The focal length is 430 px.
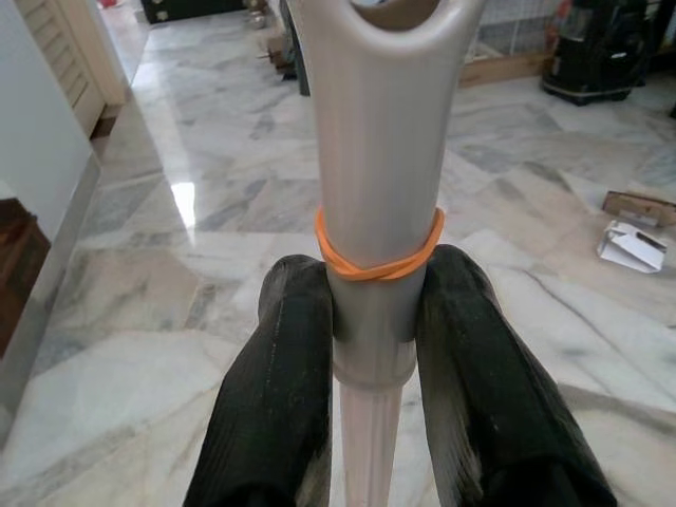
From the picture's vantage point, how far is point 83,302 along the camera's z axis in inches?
45.29

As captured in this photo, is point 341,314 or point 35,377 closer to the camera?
point 341,314

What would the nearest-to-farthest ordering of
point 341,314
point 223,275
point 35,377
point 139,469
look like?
point 341,314
point 139,469
point 35,377
point 223,275

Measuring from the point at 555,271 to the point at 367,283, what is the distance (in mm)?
1178

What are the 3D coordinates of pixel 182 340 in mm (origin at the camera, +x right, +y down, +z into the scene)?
(-380, 210, 1026)

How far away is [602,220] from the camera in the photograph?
1263mm

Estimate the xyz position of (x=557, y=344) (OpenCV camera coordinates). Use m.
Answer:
(0.479, 0.206, 0.956)

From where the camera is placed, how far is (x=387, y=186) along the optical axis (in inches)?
2.57

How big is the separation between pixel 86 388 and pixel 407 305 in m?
1.072

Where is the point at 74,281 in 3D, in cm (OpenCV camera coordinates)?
(-75.9, 8.3, 122.0)

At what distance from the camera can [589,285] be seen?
3.534ft

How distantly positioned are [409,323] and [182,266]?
1237mm

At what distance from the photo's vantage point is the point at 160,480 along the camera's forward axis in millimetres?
795

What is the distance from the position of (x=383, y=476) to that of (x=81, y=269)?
134.7cm

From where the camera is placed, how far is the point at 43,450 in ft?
2.797

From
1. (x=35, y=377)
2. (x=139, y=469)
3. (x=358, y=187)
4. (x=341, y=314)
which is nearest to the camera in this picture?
(x=358, y=187)

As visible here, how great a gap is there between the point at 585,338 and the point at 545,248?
0.302m

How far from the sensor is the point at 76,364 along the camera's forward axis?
992mm

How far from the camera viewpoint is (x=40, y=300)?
1.094m

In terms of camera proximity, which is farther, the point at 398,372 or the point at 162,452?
the point at 162,452

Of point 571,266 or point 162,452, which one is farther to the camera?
point 571,266

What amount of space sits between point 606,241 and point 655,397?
1.444 ft

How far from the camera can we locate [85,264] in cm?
127.0
